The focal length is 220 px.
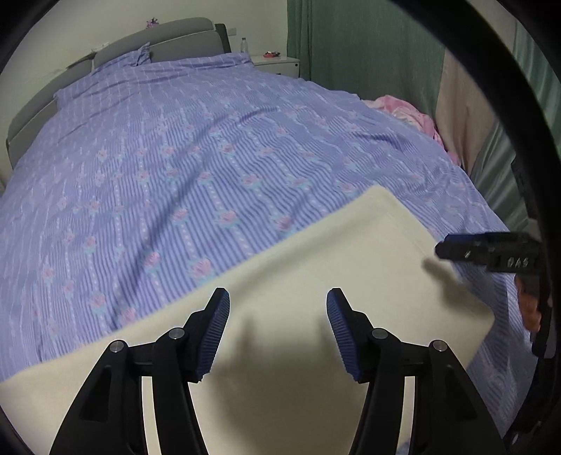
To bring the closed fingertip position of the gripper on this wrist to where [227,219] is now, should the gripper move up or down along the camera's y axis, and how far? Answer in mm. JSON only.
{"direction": "up", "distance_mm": 55}

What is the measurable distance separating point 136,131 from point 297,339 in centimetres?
49.9

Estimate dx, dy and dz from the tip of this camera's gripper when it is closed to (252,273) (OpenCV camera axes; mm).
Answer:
(-22, -2, 65)

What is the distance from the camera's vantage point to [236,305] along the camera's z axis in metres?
0.180

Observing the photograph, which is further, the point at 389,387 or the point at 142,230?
the point at 142,230

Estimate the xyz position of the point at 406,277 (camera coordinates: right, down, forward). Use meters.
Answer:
(0.138, 0.042, 0.198)

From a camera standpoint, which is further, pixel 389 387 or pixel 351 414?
pixel 351 414

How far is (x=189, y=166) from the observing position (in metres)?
0.281

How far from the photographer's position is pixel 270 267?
0.199m

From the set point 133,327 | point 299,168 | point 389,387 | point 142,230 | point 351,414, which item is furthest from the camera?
point 299,168

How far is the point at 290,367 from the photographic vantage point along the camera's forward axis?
5.96 inches

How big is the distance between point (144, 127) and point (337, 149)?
1.325ft

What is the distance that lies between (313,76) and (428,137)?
127.3 cm

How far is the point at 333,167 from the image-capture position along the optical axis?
11.22 inches

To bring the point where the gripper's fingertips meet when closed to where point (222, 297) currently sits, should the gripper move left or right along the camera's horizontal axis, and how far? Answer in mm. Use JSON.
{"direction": "left", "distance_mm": 28}

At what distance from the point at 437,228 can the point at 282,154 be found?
0.802ft

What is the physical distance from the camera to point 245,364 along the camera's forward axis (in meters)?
0.152

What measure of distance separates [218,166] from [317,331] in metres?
0.240

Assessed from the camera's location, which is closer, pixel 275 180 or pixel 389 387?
pixel 389 387

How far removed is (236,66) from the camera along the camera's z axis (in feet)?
2.641

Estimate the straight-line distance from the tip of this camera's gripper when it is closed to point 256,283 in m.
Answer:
0.063

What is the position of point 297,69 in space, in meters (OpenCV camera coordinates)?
(0.162, -1.337, 1.317)

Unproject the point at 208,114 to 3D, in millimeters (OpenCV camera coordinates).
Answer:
(-140, -252, 371)

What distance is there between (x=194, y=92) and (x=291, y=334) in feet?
2.176

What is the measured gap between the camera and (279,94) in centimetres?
44.3

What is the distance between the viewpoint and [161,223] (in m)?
0.228

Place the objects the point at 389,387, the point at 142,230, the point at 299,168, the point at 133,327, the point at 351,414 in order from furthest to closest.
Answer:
1. the point at 299,168
2. the point at 142,230
3. the point at 133,327
4. the point at 351,414
5. the point at 389,387
